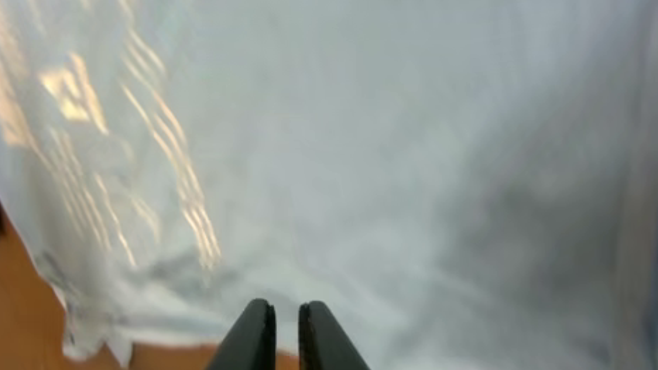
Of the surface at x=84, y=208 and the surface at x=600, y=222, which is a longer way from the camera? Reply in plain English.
The surface at x=84, y=208.
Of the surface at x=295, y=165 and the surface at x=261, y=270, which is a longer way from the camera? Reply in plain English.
The surface at x=261, y=270.
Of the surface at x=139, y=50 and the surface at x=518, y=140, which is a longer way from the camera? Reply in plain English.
The surface at x=139, y=50.
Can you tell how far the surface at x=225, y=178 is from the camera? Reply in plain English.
Depth: 9.7 in.
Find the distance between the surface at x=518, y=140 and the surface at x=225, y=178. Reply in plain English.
I'd say 6.0 in.
